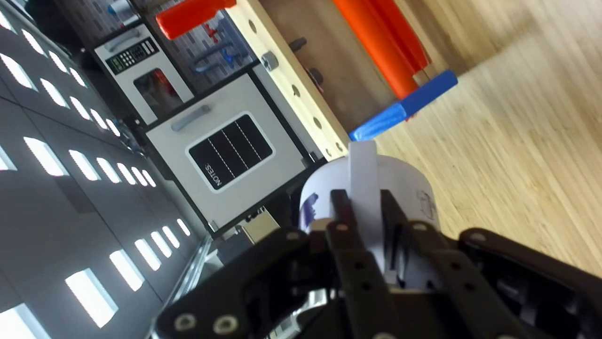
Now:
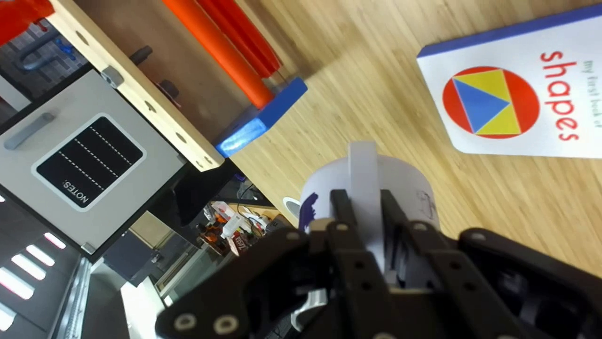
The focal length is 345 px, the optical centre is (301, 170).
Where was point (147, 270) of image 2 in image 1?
hidden
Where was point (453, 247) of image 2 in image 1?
on the gripper
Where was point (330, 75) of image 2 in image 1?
[486, 72]
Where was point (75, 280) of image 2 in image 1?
[191, 265]
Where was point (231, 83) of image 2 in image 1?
[371, 80]
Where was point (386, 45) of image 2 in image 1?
[569, 32]
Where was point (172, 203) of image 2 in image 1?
[286, 206]
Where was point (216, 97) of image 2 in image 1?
[355, 92]
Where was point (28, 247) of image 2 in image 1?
[164, 227]
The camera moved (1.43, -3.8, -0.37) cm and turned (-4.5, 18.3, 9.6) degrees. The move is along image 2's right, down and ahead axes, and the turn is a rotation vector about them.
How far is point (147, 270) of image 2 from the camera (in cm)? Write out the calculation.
In image 1: hidden, so can't triangulate
Estimated depth: about 429.9 cm
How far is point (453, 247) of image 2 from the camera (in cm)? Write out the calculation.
In image 1: it moves with the camera, so can't triangulate
Estimated depth: about 12.3 cm
